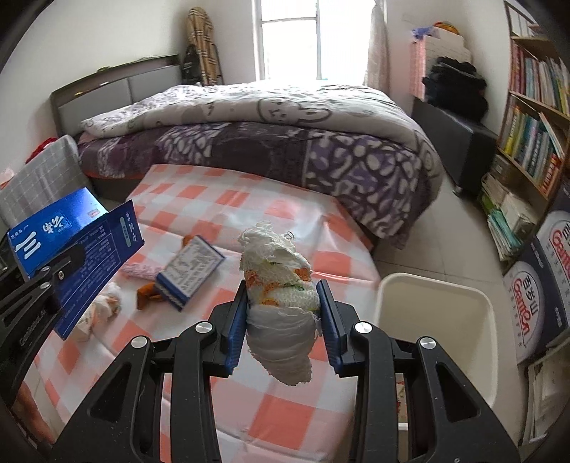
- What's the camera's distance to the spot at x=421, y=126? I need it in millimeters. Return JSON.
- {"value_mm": 1503}
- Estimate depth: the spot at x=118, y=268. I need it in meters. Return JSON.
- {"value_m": 0.171}
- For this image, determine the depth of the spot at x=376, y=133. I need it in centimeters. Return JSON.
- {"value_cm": 46.5}
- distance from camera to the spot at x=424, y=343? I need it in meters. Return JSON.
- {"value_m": 0.061}
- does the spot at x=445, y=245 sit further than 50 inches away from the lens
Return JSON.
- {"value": false}
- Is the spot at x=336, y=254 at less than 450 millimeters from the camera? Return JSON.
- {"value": true}
